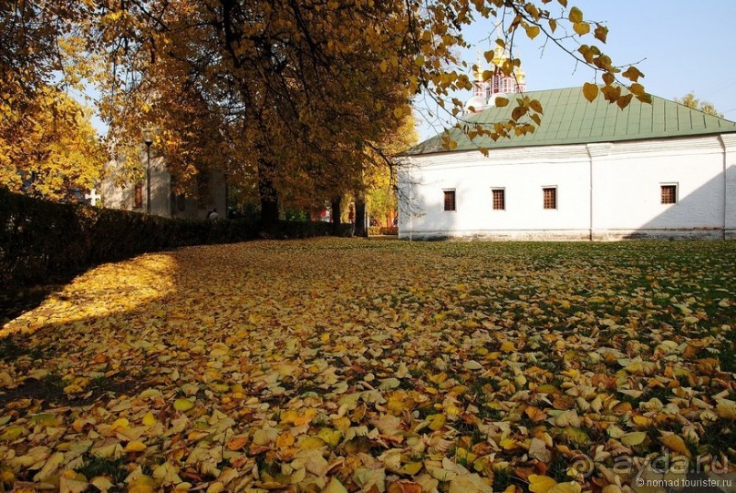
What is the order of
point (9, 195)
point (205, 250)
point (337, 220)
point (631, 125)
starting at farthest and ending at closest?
point (337, 220) → point (631, 125) → point (205, 250) → point (9, 195)

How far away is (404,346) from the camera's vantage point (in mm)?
4105

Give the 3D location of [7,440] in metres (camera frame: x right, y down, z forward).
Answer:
(-2.17, 1.17, 2.51)

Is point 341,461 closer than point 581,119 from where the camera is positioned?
Yes

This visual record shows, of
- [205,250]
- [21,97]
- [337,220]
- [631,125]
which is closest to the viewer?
[21,97]

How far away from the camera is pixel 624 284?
668cm

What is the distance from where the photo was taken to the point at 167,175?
33.1 meters

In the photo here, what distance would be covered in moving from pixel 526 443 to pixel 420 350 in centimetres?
182

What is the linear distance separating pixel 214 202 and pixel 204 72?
1050 inches

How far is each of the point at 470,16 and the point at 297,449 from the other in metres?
5.56

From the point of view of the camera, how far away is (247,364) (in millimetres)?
3859

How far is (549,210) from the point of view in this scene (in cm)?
2464

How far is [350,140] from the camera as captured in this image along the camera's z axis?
1053cm

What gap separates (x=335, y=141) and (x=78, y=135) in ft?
38.1

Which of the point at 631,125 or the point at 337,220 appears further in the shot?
the point at 337,220

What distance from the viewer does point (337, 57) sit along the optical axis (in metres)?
8.38

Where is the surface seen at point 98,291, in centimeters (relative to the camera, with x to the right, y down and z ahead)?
(-476, 79, 736)

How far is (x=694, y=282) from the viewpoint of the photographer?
6.60 meters

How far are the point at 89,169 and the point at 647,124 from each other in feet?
112

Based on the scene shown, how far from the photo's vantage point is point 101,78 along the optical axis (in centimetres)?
1299

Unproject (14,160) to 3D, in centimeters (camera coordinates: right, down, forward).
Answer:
(-1495, -362, 1758)

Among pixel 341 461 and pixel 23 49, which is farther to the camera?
pixel 23 49

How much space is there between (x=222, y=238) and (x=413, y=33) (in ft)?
52.4
